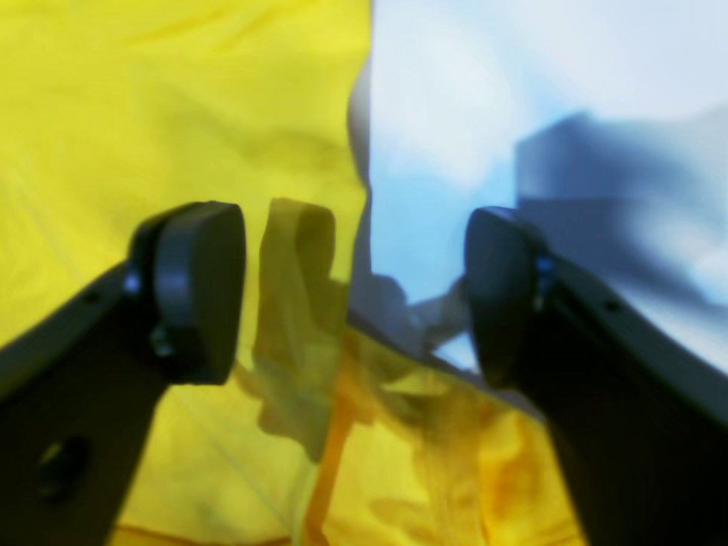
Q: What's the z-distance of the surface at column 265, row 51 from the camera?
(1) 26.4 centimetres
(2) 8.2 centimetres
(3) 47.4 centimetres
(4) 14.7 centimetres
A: (4) 14.7 centimetres
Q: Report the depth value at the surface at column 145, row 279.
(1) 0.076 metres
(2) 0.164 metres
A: (1) 0.076 metres
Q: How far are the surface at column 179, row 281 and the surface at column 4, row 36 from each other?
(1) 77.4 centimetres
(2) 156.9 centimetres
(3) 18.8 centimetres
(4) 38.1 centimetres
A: (3) 18.8 centimetres
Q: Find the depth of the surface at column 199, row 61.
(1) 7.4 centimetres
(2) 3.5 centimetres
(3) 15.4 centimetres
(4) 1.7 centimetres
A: (3) 15.4 centimetres
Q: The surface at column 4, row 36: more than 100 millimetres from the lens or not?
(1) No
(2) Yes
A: (2) Yes
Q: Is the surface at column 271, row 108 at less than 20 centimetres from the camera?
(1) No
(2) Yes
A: (2) Yes
